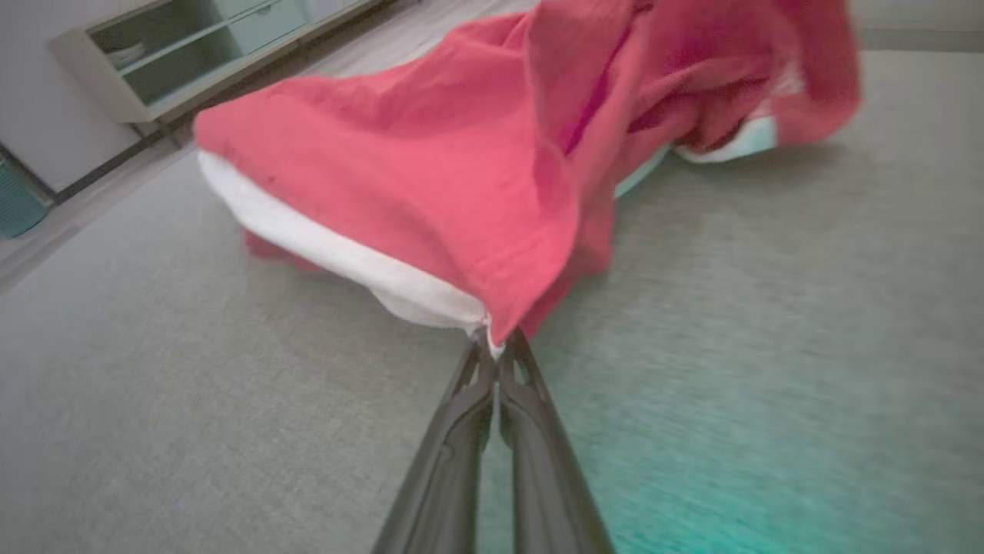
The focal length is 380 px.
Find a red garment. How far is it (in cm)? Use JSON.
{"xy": [456, 156], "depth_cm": 15.3}
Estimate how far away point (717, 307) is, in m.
0.113
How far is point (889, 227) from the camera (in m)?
0.115
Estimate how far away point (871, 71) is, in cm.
18.1
